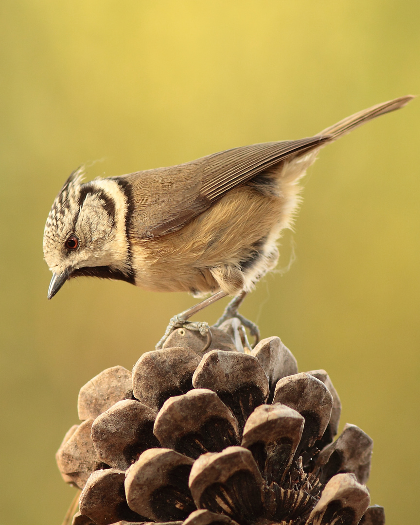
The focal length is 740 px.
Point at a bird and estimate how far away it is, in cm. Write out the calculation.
Pixel: (187, 218)
Edges: (48, 266), (411, 97)
Size in pixels = √((411 - 48)² + (266 - 97)²) = 400 px
Real size ≈ 11.0 cm
Depth = focal length × real size / size in pixels = 740 × 11.0 / 400 = 20.4 cm
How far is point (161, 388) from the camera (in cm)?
14.4
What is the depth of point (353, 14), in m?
0.242
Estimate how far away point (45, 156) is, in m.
0.254
